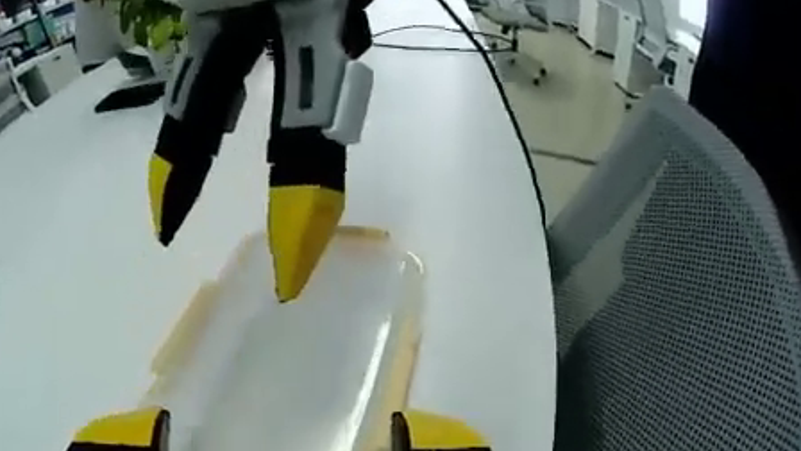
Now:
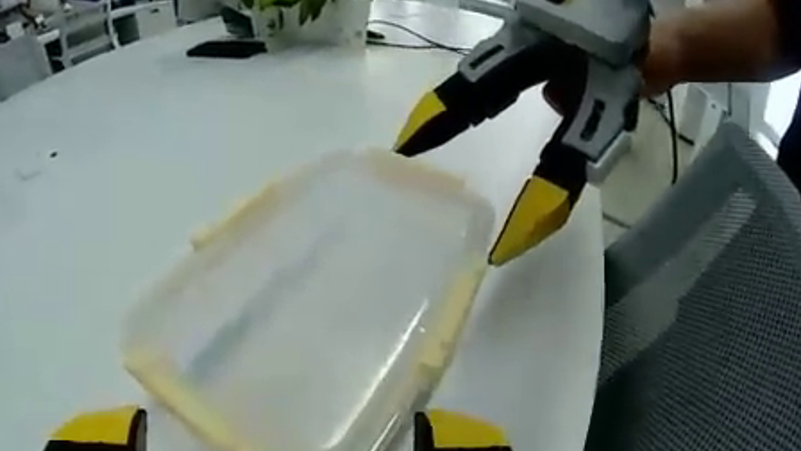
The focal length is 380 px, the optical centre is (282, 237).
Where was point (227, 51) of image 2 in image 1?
[132, 99]
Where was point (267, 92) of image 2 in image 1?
hidden
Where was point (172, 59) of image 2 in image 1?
[83, 118]
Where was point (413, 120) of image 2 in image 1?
moved
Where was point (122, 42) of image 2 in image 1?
[32, 99]
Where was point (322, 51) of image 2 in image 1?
hidden
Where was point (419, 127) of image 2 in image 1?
moved
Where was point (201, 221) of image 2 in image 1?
[151, 304]
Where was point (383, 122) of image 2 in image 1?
hidden
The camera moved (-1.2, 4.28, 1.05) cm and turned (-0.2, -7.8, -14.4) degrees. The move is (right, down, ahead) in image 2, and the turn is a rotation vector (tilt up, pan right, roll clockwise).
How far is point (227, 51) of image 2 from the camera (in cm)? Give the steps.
Match in image 1: (132, 99)
Lens distortion: too large to triangulate
Depth by eye ≈ 69.1 cm
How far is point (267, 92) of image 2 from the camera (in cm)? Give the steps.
Match in image 1: hidden, so can't triangulate
Depth by eye ≈ 50.6 cm
